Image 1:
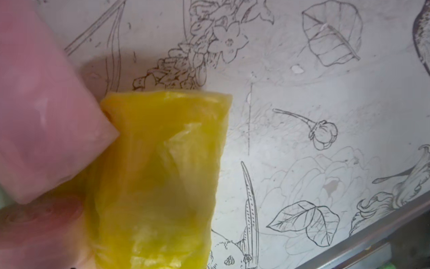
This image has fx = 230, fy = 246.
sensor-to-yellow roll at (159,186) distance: 9.2 centimetres
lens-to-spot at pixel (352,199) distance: 20.0 centimetres
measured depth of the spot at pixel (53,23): 10.3 centimetres
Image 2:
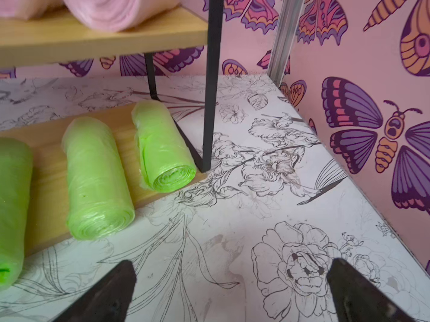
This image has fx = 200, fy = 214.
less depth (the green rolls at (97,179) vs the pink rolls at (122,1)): The pink rolls
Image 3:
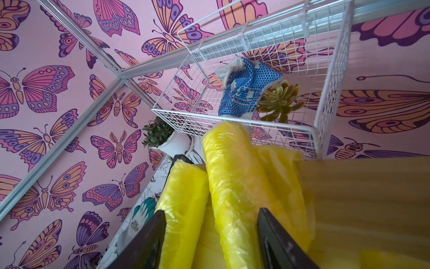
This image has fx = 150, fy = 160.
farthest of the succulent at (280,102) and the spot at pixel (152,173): The spot at pixel (152,173)
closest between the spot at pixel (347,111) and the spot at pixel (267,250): The spot at pixel (267,250)
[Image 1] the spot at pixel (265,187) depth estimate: 16.9 centimetres
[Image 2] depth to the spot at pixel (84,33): 13.3 centimetres
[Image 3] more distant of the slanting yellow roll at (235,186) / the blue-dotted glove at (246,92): The blue-dotted glove
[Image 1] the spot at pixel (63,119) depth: 7.5 centimetres
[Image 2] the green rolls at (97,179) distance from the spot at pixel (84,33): 12.8 centimetres
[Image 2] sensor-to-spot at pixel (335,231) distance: 24.3 centimetres
